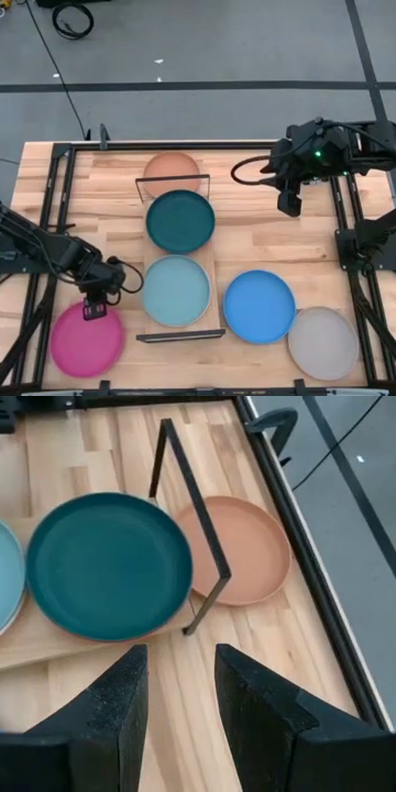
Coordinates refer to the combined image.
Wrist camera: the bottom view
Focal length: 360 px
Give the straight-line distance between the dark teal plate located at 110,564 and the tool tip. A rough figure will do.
33 cm
